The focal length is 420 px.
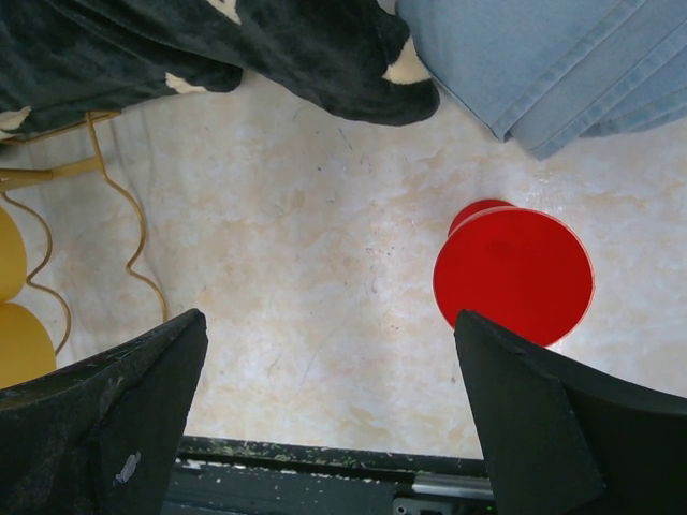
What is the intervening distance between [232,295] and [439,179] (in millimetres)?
255

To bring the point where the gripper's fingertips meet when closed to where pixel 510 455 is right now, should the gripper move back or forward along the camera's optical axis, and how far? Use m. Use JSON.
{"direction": "back", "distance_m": 0.045}

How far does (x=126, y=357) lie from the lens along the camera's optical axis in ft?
0.315

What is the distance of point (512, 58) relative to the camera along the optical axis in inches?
12.68

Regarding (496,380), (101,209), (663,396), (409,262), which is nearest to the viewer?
(663,396)

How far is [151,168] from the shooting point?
1.548 feet

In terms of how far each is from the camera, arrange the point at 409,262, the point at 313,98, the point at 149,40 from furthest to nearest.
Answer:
the point at 409,262 > the point at 313,98 > the point at 149,40

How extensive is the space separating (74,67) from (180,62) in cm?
8.9

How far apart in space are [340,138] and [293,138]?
49 mm

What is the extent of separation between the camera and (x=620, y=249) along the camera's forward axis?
1.183 ft

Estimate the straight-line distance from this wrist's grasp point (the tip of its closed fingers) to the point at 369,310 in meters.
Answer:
0.285

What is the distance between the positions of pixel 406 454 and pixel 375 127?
1.125ft

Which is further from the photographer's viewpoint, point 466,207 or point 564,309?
point 466,207

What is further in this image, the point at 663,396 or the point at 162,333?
the point at 162,333

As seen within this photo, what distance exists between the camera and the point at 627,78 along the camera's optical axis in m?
0.301

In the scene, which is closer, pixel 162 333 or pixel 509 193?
pixel 162 333

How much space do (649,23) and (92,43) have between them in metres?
0.417

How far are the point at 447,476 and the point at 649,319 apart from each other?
25.1 centimetres

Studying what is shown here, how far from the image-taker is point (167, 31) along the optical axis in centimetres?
31.3

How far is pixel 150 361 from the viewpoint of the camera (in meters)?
0.103

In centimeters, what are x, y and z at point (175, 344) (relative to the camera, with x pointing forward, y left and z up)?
(11.9, 4.8, -2.4)

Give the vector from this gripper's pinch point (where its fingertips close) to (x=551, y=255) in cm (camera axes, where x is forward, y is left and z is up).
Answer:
(7.2, -11.4, 2.3)

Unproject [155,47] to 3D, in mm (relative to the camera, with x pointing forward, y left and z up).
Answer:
(330, 149, 169)

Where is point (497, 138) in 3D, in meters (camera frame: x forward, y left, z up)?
(0.373, -0.137, 0.109)

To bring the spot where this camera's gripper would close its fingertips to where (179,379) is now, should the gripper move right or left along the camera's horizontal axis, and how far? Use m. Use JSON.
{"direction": "left", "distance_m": 0.044}

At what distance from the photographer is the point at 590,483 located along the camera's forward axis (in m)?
0.072

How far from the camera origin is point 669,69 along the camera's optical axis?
296 mm
